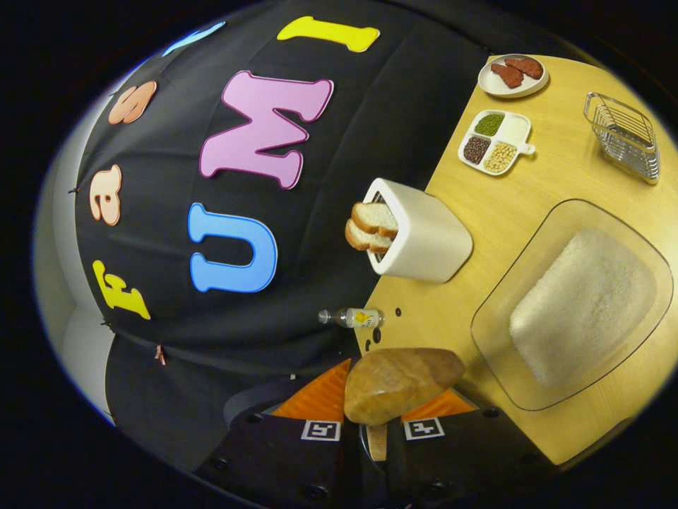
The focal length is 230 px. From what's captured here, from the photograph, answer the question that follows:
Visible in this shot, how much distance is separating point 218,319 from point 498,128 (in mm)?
1034

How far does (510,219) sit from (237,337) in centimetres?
94.3

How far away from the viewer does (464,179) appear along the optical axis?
40.2cm

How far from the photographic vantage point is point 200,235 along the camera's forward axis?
1.879ft

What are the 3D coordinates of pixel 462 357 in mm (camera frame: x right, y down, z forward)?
(227, 221, 338)

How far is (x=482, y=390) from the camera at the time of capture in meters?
0.270

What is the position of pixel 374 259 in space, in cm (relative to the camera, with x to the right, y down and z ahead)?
(6.1, 0.9, 38.7)

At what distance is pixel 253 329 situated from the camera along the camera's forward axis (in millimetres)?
759

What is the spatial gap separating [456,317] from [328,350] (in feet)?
2.165

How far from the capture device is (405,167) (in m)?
0.581

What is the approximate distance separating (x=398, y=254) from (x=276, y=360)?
83.0 cm

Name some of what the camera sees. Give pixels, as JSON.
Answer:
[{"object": "rice dish", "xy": [572, 304]}]

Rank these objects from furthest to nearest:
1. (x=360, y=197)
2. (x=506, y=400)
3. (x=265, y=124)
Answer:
(x=360, y=197), (x=265, y=124), (x=506, y=400)

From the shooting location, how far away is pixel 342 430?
0.061m

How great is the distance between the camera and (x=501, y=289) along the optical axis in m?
0.294

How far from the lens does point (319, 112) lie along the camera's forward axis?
473mm

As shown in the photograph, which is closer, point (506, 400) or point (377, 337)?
point (506, 400)

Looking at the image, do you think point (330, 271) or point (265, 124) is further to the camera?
point (330, 271)
